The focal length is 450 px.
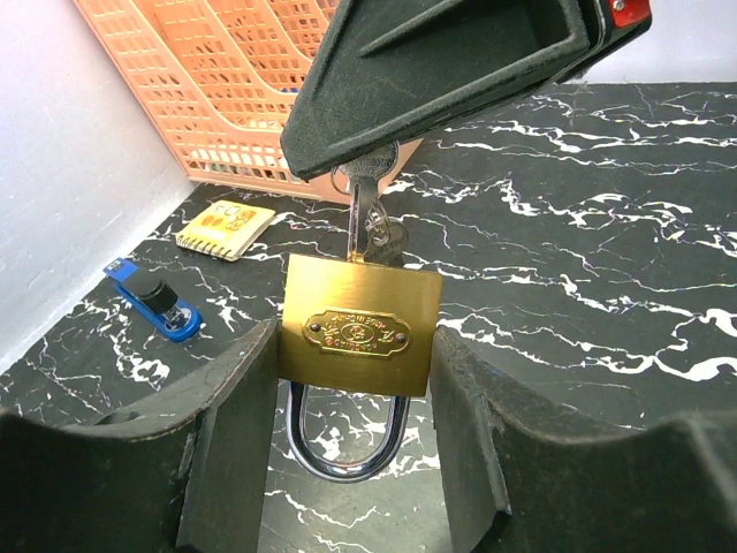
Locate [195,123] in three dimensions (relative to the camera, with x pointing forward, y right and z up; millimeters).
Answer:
(557, -204, 193)

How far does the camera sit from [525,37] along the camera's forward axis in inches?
4.50

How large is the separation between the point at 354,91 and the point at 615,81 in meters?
0.560

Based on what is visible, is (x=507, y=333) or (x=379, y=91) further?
(x=507, y=333)

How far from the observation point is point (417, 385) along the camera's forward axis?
0.448 ft

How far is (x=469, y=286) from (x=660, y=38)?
0.406 metres

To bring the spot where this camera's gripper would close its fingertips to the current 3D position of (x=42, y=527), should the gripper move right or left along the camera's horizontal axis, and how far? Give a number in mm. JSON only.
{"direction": "left", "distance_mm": 32}

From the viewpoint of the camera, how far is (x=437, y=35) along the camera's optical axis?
11.7 centimetres

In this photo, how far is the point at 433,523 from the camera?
273 mm

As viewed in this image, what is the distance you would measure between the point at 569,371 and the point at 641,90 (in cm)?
39.2

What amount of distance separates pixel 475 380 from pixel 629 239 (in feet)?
1.147

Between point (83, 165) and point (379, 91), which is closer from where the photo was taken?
point (379, 91)

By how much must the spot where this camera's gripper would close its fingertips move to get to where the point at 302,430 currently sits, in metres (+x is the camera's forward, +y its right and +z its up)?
(0.003, -0.018, -0.032)

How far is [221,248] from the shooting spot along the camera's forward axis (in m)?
0.504

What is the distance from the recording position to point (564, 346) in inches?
12.94

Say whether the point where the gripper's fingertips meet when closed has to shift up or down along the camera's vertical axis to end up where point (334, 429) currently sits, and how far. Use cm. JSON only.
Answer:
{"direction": "down", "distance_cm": 9.1}

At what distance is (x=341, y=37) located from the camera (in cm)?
12.1

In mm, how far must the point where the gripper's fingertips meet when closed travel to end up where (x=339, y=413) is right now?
209

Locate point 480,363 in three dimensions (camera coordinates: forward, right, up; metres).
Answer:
(0.114, 0.030, -0.021)

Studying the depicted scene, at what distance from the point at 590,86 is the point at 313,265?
0.560 metres

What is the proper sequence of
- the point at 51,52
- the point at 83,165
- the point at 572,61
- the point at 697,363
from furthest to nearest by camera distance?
the point at 83,165 → the point at 51,52 → the point at 697,363 → the point at 572,61

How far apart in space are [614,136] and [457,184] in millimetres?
172

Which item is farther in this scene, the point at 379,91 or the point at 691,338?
the point at 691,338

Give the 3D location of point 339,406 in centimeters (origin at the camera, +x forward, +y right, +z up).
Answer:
(34.5, -1.6, -9.7)

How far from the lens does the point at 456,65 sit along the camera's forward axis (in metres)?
0.117

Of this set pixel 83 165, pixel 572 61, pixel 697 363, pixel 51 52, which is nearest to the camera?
pixel 572 61

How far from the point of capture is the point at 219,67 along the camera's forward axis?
57.8 centimetres
